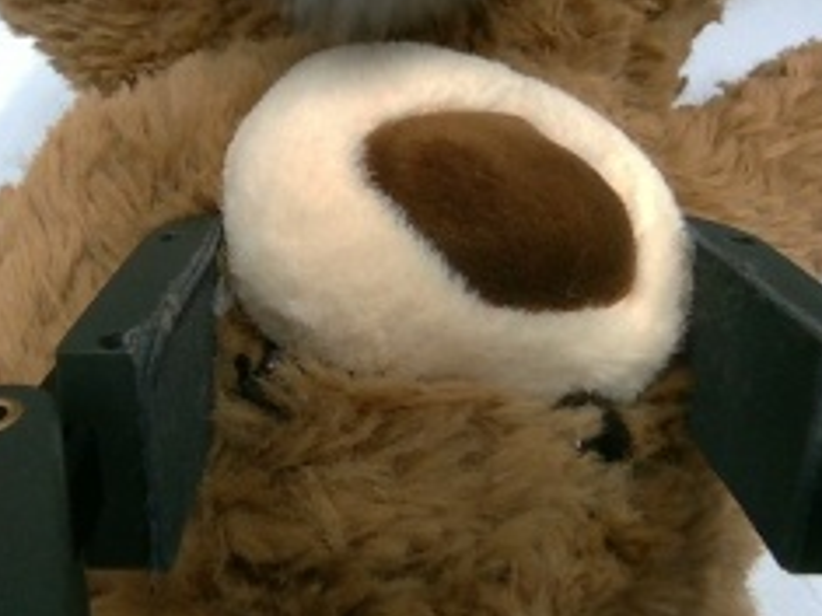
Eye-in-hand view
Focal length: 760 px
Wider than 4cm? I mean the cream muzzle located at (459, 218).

Yep

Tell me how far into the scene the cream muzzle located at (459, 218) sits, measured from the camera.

8.9cm

